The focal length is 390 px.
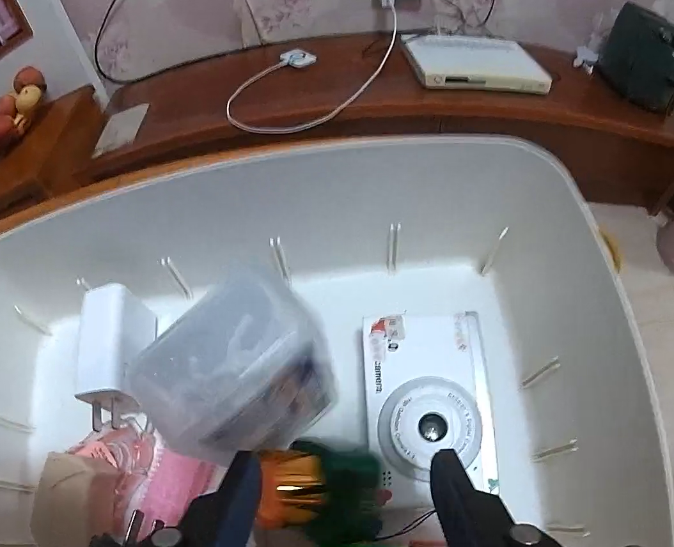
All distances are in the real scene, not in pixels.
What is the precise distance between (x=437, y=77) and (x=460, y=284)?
0.724 meters

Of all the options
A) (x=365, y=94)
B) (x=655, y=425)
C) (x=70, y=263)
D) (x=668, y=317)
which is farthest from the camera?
(x=668, y=317)

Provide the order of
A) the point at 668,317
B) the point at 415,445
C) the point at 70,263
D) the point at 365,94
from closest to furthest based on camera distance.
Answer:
the point at 415,445, the point at 70,263, the point at 365,94, the point at 668,317

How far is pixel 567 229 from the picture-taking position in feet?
0.454

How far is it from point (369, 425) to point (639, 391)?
0.108 meters

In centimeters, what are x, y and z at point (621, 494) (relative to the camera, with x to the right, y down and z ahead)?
(10.1, 7.1, 9.5)

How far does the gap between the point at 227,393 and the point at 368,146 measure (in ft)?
0.342

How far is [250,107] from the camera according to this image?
0.800m

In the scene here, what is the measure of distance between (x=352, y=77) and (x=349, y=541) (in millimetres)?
902

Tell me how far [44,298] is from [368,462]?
0.212 m

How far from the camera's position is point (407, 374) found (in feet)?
0.539

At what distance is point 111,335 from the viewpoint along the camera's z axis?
0.523ft

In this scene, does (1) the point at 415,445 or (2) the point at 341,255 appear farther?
(2) the point at 341,255

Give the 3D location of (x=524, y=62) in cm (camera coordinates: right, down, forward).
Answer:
(44.6, -55.4, 80.6)

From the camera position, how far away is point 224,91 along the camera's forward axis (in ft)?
2.814

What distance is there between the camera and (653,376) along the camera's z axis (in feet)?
2.536

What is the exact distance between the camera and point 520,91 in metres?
0.791

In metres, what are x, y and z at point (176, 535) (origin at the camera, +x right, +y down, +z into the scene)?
(-0.035, 0.054, 0.065)

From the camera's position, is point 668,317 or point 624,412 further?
point 668,317

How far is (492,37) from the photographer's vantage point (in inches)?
37.47

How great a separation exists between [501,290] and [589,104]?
93.2 centimetres

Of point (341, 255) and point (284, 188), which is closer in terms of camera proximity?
point (284, 188)

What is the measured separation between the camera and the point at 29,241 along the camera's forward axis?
0.158 metres
